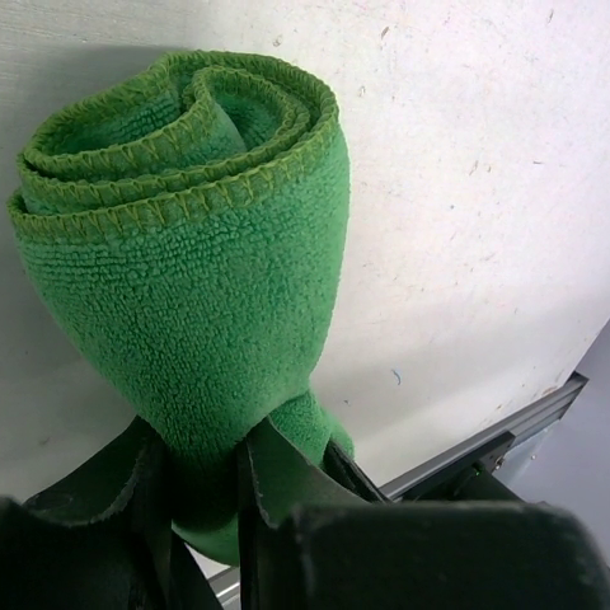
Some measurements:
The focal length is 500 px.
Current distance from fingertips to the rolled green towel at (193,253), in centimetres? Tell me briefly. Distance is 7.5 cm.
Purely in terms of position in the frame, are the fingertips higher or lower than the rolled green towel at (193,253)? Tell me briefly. The fingertips are lower in the frame.
